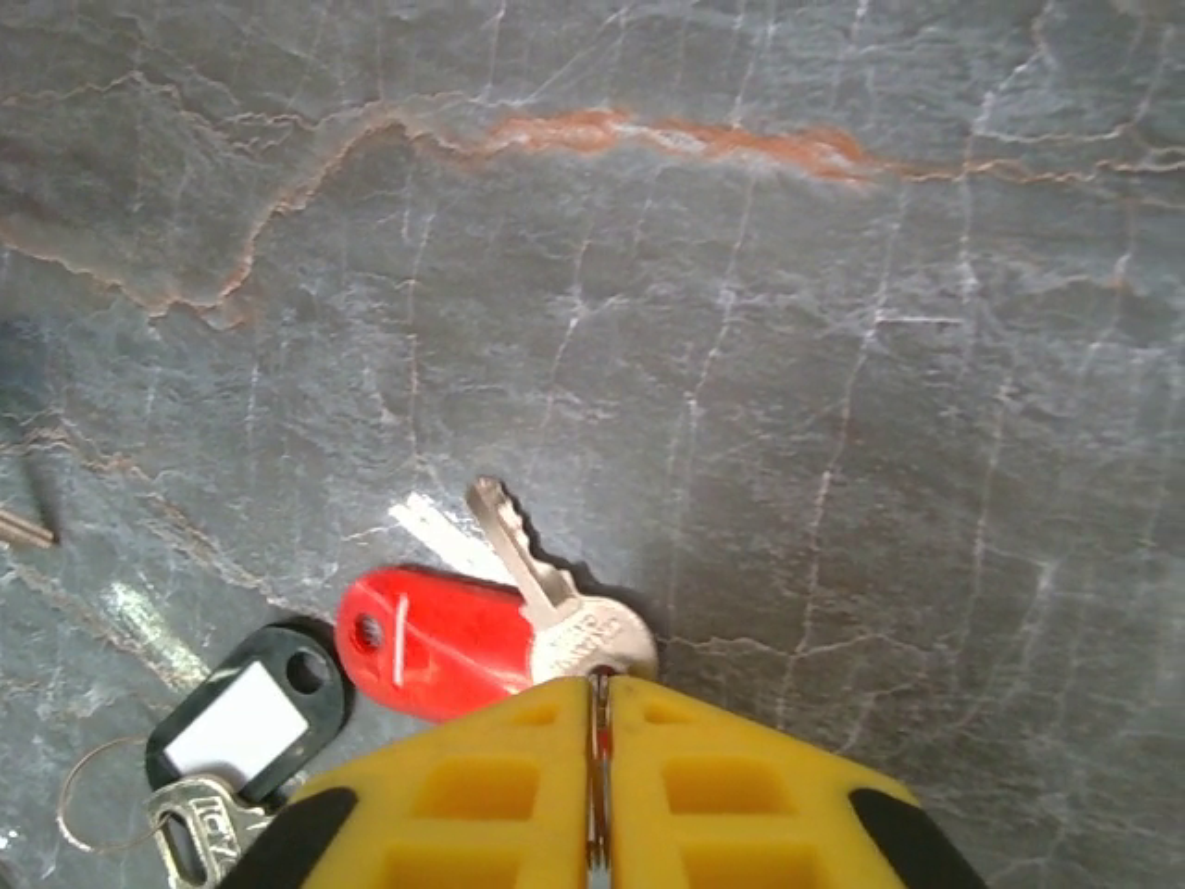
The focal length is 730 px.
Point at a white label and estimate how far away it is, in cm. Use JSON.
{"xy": [252, 723], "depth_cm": 12.1}
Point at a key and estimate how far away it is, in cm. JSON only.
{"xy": [586, 634], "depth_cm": 10.0}
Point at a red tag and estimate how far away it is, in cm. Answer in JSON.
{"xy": [434, 647], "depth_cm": 10.8}
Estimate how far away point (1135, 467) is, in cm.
8.1
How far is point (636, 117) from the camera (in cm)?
9.9
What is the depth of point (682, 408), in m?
0.10
